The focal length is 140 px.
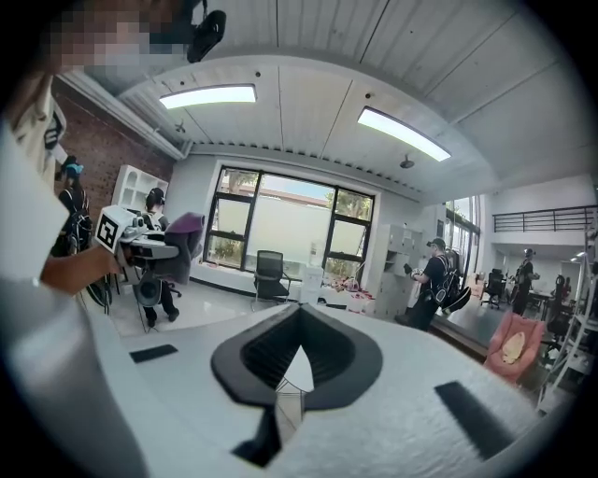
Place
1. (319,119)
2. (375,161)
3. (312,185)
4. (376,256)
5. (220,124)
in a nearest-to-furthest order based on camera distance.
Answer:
(319,119) < (220,124) < (375,161) < (376,256) < (312,185)

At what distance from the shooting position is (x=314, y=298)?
2405 millimetres

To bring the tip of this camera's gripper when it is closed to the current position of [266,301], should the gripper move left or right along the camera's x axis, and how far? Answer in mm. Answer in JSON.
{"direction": "left", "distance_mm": 659}

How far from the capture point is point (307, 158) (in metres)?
2.608

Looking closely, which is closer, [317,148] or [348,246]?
[317,148]

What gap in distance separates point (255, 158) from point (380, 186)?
273.6 cm

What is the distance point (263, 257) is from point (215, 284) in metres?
1.253

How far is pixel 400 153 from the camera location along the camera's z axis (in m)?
1.797

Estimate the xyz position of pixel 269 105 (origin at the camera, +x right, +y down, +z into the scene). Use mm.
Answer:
(-403, -1694, 1430)

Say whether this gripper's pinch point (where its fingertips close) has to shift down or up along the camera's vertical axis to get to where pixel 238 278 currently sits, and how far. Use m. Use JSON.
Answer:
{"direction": "down", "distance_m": 0.824}

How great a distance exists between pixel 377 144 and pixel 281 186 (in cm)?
207.3

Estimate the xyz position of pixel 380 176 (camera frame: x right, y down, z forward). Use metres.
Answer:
(1.782, -1.287, 2.729)

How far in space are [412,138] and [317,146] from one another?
1.562m

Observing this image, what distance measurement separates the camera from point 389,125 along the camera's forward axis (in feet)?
3.379

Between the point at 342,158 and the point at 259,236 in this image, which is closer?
the point at 342,158

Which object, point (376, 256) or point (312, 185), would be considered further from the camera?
point (312, 185)

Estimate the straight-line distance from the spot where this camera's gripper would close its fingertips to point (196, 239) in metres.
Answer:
0.262

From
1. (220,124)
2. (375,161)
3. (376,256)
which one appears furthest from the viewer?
(376,256)

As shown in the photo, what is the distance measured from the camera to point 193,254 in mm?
270

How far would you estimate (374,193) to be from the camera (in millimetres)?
3016

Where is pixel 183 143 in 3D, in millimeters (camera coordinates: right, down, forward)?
(-2639, -2075, 2275)

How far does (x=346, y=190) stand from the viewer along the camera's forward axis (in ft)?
10.229

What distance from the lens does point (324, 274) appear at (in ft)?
10.065

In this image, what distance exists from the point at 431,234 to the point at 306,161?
3673 millimetres

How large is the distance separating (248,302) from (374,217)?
3.207 metres

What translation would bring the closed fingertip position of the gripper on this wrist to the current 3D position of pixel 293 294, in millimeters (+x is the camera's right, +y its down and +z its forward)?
(-122, 1145, 2566)

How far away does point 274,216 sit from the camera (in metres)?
3.015
